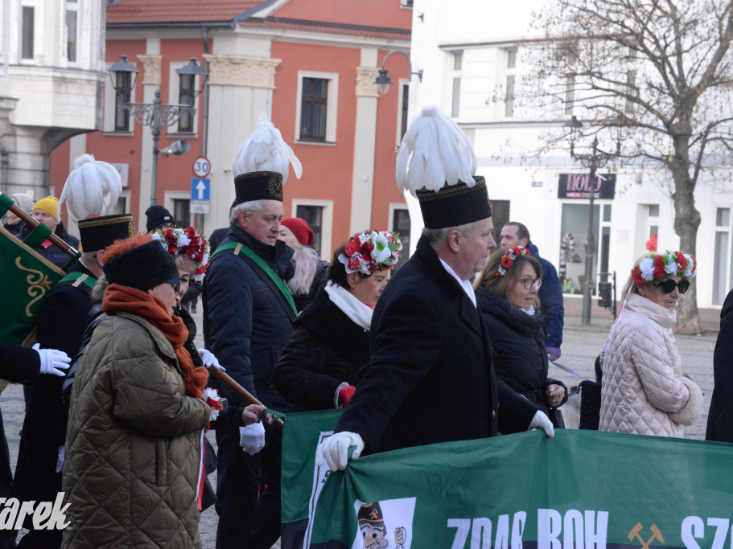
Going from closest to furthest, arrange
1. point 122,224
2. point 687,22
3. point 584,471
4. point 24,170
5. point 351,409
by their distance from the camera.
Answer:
point 351,409 → point 584,471 → point 122,224 → point 687,22 → point 24,170

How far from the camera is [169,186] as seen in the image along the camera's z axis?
77014 mm

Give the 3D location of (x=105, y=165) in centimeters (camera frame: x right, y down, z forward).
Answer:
(-146, -61, 1263)

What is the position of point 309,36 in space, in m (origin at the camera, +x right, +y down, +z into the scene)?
(-1.92, -8.02, 75.83)

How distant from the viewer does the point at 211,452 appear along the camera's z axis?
479 inches

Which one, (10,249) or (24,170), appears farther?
(24,170)

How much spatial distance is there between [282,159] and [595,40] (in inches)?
1585

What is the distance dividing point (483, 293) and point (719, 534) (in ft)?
12.4

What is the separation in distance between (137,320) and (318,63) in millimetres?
68488

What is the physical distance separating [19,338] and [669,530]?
3.58m

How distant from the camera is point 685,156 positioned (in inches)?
2047

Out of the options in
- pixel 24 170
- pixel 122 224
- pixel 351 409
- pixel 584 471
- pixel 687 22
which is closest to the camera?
pixel 351 409

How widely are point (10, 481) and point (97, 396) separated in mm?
3313

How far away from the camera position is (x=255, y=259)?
11.5 metres

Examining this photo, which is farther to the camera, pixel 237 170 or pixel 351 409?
pixel 237 170

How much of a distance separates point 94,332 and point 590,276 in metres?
49.7

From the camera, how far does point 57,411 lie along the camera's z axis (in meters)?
10.7

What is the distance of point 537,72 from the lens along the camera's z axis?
187 ft

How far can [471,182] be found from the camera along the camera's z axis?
8.14 m

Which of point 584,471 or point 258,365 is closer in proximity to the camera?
point 584,471

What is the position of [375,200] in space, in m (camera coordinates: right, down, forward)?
(0.30, -2.52, 76.75)

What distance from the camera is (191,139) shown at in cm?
7623

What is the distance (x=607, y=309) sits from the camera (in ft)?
196
